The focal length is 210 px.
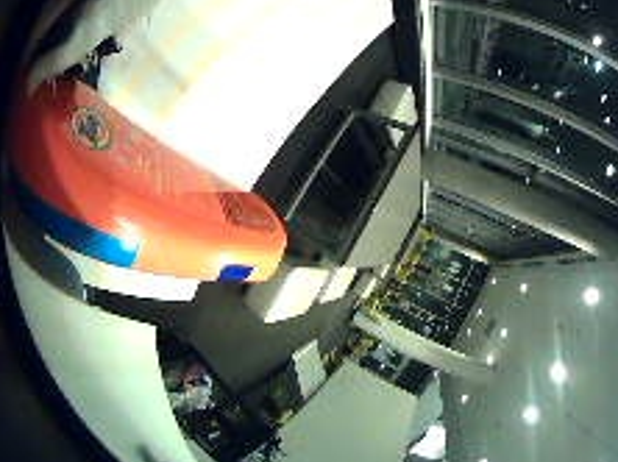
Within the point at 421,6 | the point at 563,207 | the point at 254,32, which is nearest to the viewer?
the point at 254,32

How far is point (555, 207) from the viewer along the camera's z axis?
1.93m

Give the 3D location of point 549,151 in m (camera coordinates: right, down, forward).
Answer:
(3.416, -0.965, 1.583)

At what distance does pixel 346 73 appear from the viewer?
1.26 meters

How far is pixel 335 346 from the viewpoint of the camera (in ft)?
19.42

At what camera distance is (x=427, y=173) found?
10.193 ft

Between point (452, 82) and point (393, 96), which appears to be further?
point (452, 82)

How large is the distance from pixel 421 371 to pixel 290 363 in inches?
191.65

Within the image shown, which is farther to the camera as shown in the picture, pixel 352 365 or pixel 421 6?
pixel 352 365

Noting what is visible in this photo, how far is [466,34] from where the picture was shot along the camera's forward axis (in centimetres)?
125.7

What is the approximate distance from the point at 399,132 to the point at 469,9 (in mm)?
1421

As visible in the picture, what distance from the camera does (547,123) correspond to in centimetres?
142.9

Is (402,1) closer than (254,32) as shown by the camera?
No

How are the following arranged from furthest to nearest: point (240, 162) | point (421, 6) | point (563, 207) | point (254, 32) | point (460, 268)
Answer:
point (460, 268)
point (563, 207)
point (421, 6)
point (240, 162)
point (254, 32)

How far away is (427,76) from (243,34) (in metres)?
2.30

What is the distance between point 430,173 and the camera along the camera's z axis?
308.5 cm

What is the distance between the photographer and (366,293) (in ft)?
14.35

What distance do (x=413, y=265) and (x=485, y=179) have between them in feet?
14.81

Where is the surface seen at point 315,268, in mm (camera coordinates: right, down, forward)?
(47, 304, 1769)

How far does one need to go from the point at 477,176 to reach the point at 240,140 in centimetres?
376.0

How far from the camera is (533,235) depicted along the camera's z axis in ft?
9.89

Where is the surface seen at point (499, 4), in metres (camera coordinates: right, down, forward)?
(1.588, -2.054, 0.622)

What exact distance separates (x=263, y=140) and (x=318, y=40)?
244mm
